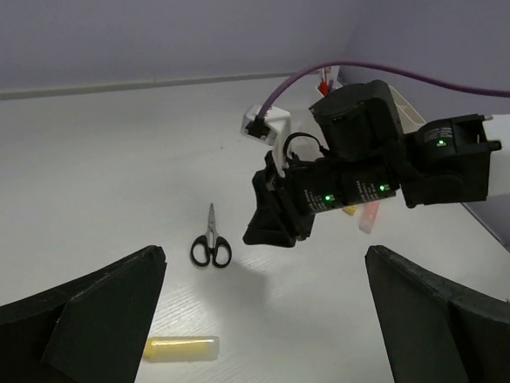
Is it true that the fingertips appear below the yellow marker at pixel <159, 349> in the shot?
No.
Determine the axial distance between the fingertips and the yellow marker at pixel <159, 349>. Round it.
0.04 meters more.
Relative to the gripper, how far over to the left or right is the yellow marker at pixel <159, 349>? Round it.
Looks like 0.13 meters to the left.
